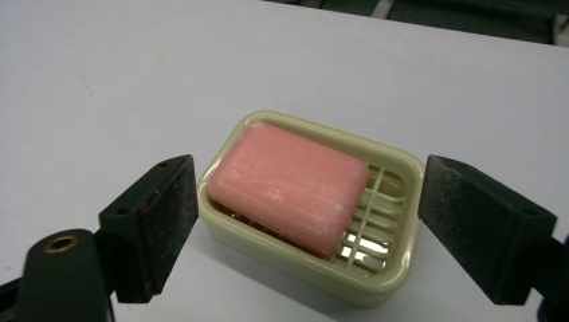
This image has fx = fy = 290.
pale green slatted soap dish position in the image: (388, 267)
camera-to-spot at pixel (30, 137) distance: 24.3 cm.
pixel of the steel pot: No steel pot in view.
